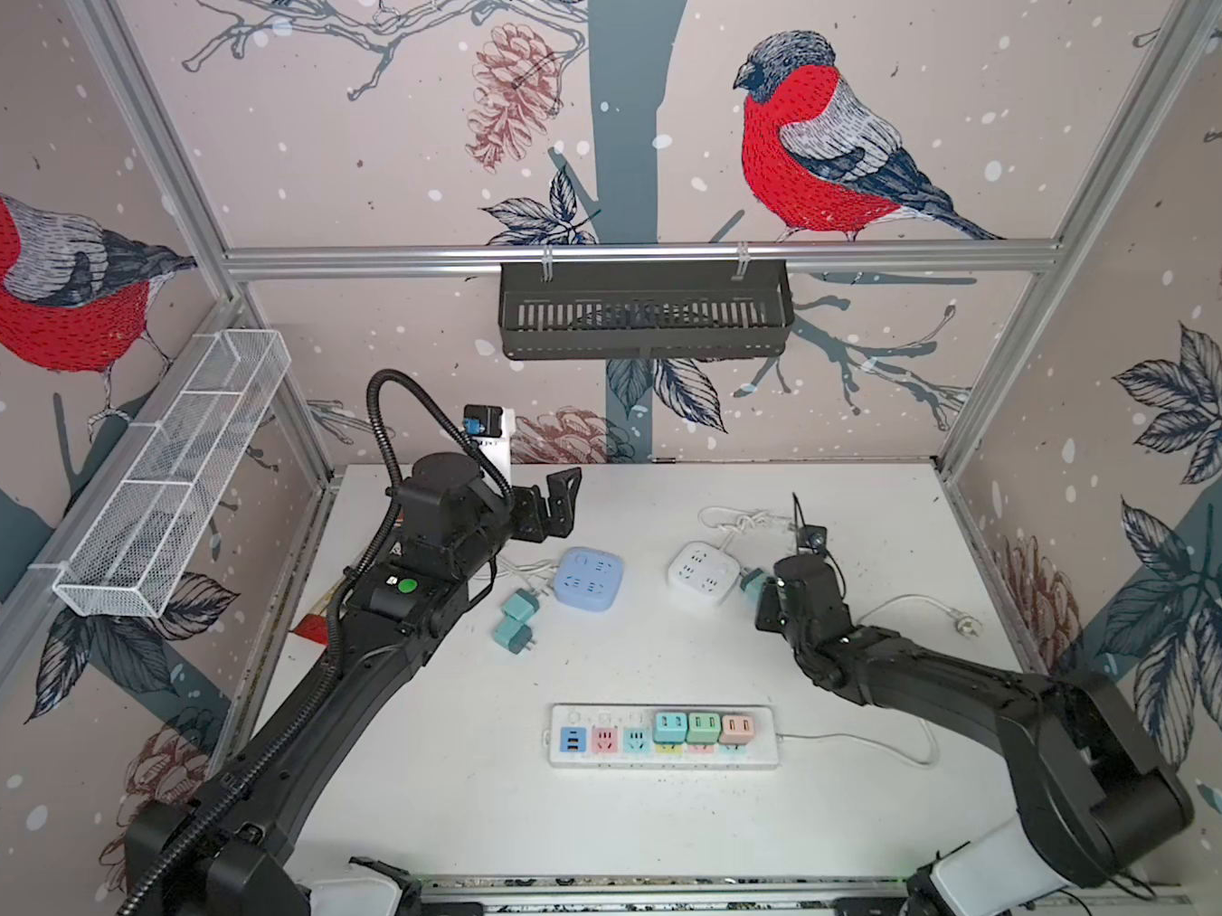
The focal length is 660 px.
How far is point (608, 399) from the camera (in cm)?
117.7
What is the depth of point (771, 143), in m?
0.866
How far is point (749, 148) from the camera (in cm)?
86.8
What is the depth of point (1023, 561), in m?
1.055
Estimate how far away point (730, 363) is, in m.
1.125
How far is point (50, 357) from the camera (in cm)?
69.4
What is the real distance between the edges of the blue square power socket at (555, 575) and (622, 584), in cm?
10.9
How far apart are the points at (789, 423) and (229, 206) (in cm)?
94.9
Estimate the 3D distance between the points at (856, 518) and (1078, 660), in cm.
37.7
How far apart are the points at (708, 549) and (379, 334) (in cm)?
64.1
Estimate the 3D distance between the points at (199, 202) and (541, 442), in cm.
62.6
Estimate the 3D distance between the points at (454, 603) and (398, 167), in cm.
65.3
